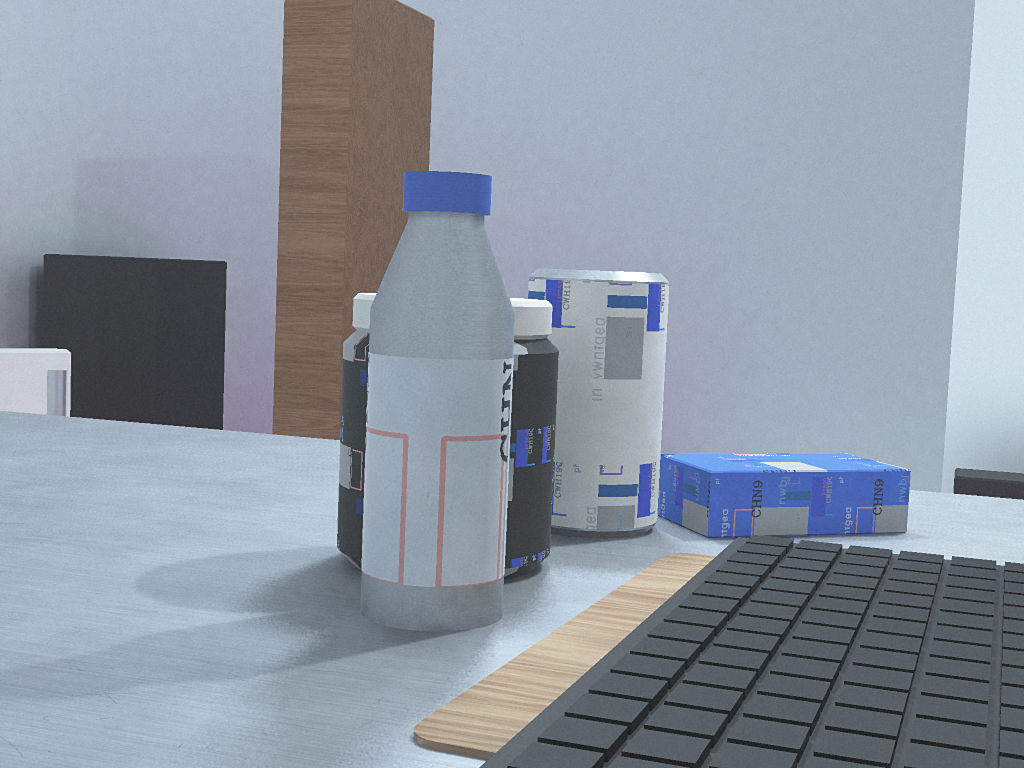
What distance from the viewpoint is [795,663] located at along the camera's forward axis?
0.36 m

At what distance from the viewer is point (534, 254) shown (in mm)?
4558

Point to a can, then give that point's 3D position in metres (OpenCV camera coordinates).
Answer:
(606, 398), at (0.043, 0.007, 0.609)

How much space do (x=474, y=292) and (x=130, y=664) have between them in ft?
0.52

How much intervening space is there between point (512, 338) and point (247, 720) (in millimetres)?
163

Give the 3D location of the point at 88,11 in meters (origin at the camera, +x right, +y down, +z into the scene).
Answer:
(-1.147, -1.009, 3.653)

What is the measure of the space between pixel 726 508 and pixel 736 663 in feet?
0.90

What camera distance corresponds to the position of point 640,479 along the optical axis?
62.0 centimetres

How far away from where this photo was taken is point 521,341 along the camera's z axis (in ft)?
1.71

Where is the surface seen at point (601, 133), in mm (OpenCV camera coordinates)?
(310, -867, 4671)

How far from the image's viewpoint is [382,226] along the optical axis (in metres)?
2.33

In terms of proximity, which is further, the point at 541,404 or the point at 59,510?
the point at 59,510

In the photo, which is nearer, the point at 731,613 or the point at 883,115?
the point at 731,613

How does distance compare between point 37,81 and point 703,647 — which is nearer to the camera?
point 703,647

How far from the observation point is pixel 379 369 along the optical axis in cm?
45.0

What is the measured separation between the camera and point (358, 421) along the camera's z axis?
0.52 metres

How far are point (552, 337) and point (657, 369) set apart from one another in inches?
2.03

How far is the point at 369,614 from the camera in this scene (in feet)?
1.50

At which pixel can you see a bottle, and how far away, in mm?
(438, 416), 442 mm
